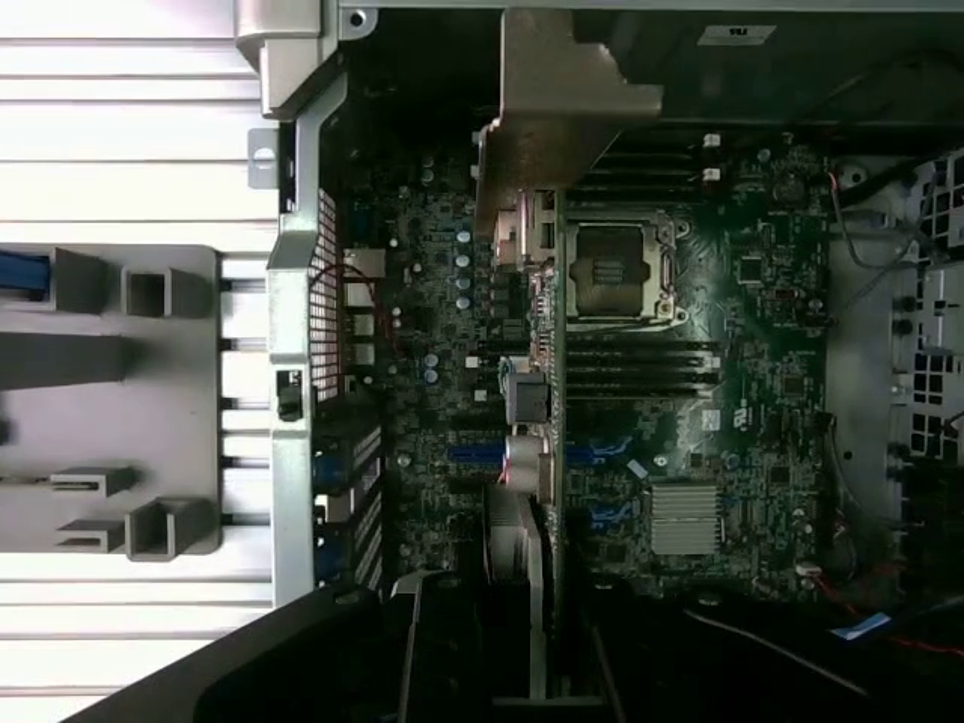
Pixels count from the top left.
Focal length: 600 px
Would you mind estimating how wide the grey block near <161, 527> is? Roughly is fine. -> around 54 mm
